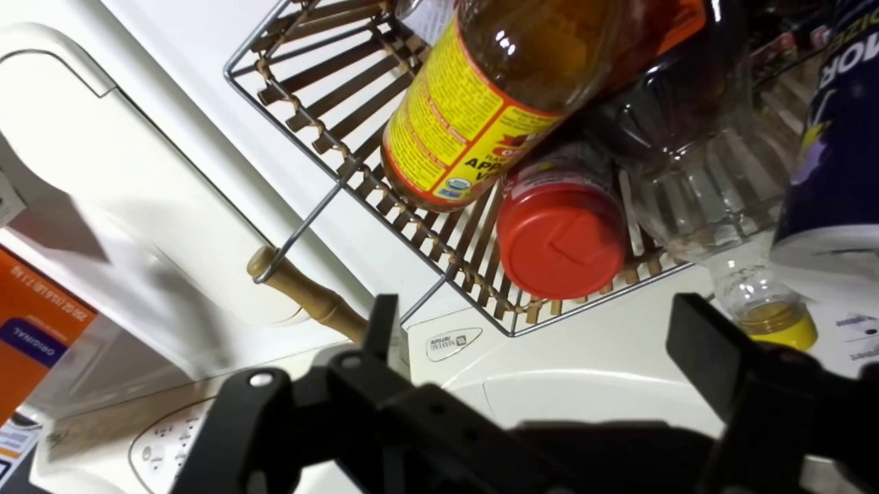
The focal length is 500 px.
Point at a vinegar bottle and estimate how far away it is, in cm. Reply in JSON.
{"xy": [466, 116], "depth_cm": 22.5}
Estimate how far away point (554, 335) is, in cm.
44.8
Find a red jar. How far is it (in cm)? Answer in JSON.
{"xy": [562, 239], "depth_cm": 23.9}
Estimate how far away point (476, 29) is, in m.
0.205
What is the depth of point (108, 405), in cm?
75.3
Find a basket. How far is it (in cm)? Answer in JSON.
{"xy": [332, 143], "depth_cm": 29.0}
